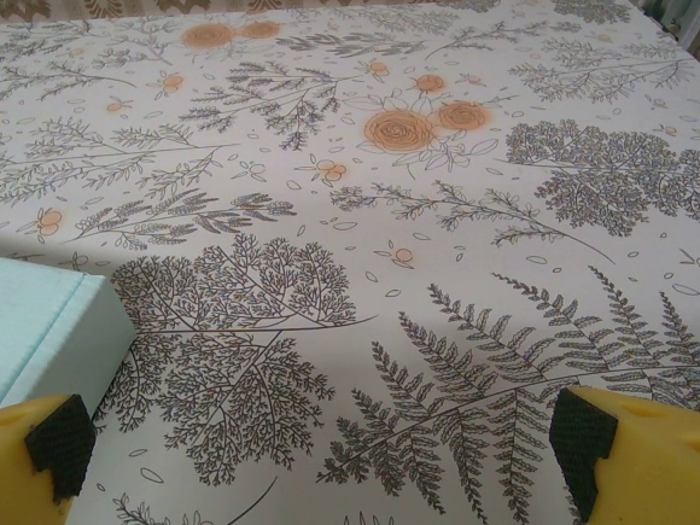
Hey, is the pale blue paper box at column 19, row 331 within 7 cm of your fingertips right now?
no
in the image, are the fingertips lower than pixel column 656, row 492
no
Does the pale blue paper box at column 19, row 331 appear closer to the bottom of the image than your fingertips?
no
